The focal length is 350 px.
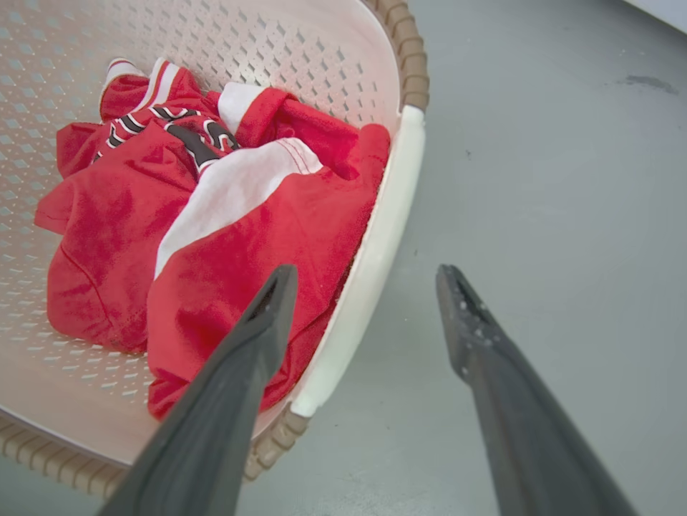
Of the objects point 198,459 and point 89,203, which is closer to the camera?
point 198,459

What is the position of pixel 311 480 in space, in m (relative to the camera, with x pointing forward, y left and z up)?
(0.277, 0.025, -0.175)

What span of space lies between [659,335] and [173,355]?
1.140 ft

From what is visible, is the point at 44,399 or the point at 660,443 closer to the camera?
the point at 44,399

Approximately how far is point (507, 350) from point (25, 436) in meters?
0.18

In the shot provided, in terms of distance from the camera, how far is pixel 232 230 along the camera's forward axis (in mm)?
208

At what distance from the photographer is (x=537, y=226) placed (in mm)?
285

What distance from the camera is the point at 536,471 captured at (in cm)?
5.5

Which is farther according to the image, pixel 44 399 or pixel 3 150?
pixel 3 150

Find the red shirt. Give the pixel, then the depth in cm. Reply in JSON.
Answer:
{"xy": [226, 272], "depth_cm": 18.7}

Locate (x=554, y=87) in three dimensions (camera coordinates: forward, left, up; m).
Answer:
(0.294, -0.185, 0.149)

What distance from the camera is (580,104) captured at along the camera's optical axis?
291 mm

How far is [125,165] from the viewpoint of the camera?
221 millimetres

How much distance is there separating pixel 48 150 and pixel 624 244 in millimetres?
473

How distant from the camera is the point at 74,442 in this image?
147mm

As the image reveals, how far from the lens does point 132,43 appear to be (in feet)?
0.88

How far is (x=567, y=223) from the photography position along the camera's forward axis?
28.3cm

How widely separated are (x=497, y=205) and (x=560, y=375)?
0.479ft
